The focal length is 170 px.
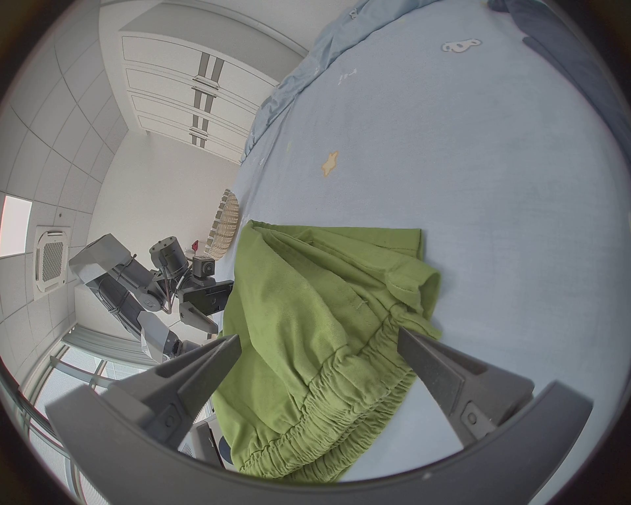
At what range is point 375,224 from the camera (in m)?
0.131

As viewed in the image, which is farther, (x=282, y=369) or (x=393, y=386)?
(x=282, y=369)

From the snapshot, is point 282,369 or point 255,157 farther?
point 255,157

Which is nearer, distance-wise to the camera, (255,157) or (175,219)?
(255,157)

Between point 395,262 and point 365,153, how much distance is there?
123 millimetres

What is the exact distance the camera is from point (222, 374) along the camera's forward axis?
0.065m

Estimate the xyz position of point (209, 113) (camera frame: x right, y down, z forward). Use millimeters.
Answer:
(-1021, -1357, 1198)

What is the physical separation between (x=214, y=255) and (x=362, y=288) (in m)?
0.540

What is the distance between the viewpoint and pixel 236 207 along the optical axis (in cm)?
52.0

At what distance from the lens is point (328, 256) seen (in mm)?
132

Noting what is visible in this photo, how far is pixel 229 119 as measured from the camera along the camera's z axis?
1294mm

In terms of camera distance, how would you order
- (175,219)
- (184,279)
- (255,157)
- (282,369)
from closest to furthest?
1. (282,369)
2. (184,279)
3. (255,157)
4. (175,219)

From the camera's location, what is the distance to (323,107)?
0.897ft

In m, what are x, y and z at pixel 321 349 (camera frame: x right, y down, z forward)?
(0.004, 0.055, 0.090)

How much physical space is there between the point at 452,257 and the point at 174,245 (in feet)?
1.211

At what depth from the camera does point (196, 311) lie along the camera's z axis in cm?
19.3

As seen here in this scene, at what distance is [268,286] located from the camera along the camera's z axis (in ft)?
0.386

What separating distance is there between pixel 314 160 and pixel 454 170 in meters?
0.197

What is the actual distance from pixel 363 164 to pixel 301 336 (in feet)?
0.530

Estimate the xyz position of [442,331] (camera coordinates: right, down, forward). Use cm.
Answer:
(7.1, 4.3, 7.5)

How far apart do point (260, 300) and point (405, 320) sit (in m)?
0.096

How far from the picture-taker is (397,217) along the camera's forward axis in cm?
11.6

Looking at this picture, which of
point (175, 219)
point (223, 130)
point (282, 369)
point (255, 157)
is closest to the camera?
point (282, 369)
